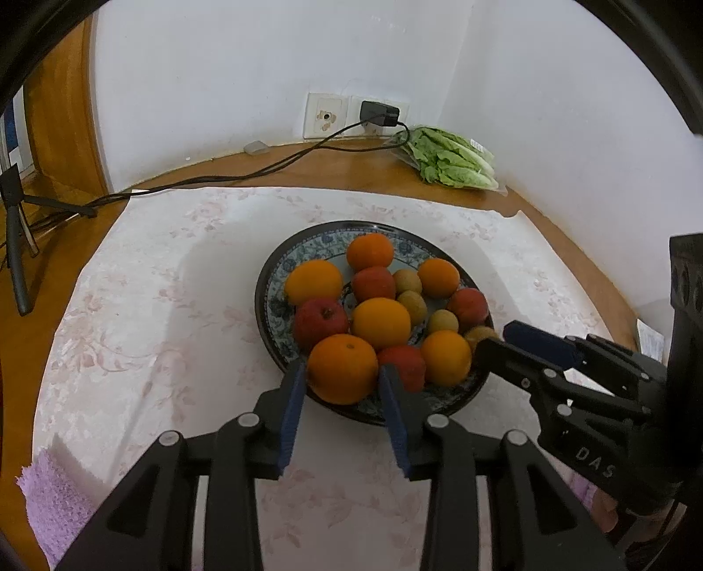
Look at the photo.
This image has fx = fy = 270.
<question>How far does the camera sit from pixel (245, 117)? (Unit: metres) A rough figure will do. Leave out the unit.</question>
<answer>0.32</answer>
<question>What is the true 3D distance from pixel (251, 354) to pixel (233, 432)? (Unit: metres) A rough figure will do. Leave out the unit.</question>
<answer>0.09</answer>
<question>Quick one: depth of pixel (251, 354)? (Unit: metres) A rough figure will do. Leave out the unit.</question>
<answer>0.16</answer>
